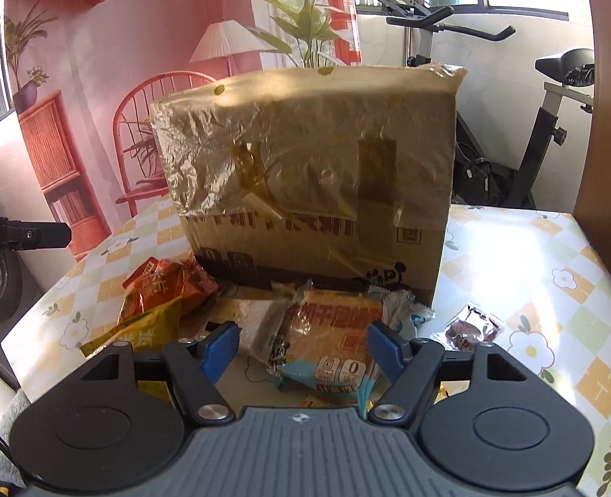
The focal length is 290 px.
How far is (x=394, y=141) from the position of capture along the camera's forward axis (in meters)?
0.19

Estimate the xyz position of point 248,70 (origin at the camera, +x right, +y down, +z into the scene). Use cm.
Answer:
(-17.7, -56.3, 80.7)

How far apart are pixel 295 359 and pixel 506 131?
4.120ft

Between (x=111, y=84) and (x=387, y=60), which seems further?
(x=387, y=60)

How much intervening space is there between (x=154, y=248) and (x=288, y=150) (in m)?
0.35

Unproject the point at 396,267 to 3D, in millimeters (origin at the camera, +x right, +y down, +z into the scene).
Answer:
(80, 17, 254)

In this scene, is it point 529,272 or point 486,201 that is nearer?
point 529,272

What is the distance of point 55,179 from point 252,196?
0.90 m

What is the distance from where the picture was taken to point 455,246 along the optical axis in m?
0.36

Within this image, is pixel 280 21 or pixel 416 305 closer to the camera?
pixel 416 305

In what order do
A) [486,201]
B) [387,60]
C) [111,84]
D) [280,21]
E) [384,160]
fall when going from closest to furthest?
[384,160]
[111,84]
[280,21]
[486,201]
[387,60]

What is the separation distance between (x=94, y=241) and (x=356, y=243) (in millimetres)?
986

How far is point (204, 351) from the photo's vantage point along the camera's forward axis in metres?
0.09

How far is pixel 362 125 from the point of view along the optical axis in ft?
0.63

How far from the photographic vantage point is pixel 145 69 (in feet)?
2.21

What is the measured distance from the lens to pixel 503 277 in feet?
0.97

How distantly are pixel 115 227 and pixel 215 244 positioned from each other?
2.543 ft

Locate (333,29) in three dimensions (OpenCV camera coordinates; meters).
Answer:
(0.099, -0.759, 0.825)

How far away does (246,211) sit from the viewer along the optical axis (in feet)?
0.90

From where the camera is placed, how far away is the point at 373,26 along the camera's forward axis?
3.687ft

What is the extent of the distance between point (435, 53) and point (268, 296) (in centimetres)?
142.8

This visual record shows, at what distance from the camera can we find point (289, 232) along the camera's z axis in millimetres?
272

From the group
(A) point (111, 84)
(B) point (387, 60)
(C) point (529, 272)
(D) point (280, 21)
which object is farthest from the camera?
(B) point (387, 60)
